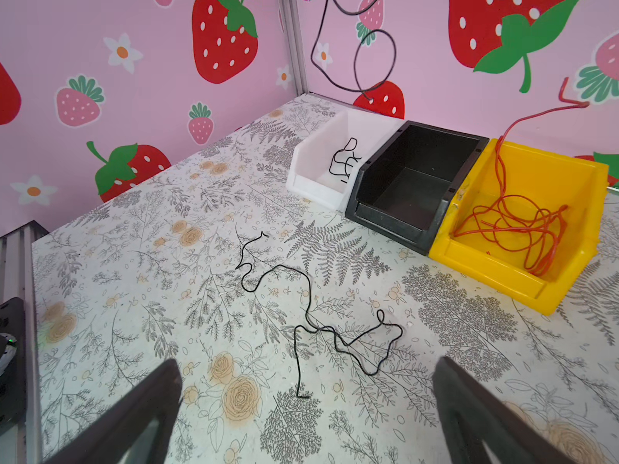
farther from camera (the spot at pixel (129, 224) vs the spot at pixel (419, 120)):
spot at pixel (419, 120)
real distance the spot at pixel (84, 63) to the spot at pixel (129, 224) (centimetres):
29.4
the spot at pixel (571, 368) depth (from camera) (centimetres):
24.7
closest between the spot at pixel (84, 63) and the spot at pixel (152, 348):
spot at pixel (152, 348)
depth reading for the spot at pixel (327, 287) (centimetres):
34.0
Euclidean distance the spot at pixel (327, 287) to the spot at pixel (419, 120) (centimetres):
44.1
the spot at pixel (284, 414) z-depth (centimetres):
25.9
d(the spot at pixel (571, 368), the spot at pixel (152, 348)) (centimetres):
44.6
